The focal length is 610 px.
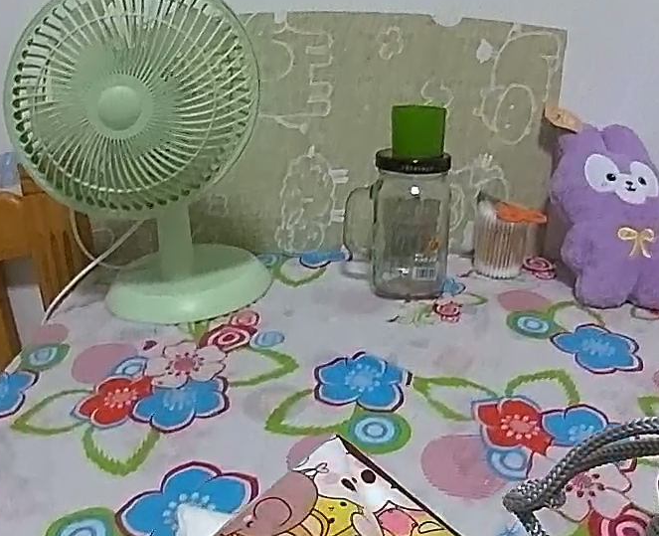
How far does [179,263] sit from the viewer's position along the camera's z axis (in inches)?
24.04

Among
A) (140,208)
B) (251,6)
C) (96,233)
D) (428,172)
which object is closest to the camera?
(140,208)

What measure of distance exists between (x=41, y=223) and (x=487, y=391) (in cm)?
54.3

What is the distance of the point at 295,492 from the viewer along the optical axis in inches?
4.31

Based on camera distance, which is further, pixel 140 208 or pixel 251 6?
pixel 251 6

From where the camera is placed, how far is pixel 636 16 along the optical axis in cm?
62.4

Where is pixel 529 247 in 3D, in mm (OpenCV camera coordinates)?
(242, -31, 724)

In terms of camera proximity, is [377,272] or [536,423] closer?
[536,423]

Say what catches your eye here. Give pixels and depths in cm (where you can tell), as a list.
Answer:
- white pack (194, 534)
- flowered bench (268, 390): 45.4 cm

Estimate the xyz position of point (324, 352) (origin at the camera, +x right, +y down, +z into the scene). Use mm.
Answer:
(-4, 70, 505)

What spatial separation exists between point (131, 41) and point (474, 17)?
0.383m

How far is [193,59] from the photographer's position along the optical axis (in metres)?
0.449

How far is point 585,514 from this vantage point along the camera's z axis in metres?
0.316

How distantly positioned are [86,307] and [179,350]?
0.155 metres

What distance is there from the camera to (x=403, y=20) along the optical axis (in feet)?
2.108

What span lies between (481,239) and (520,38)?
0.790ft

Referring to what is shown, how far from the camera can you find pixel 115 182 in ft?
1.583

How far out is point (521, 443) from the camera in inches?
15.11
